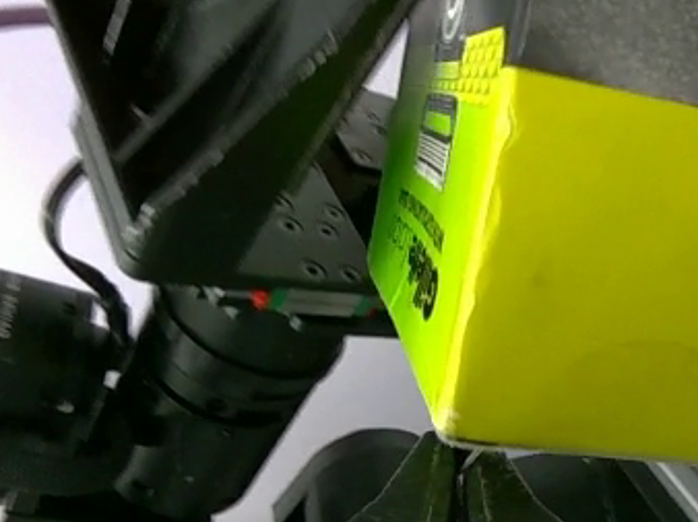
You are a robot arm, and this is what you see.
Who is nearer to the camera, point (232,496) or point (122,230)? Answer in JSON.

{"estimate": "point (122,230)"}

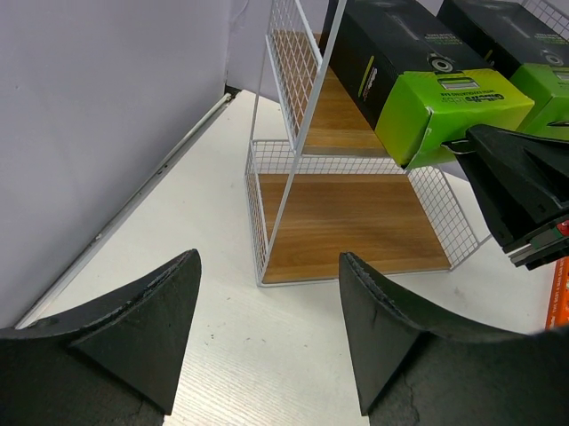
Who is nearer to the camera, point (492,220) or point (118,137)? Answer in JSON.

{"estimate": "point (492,220)"}

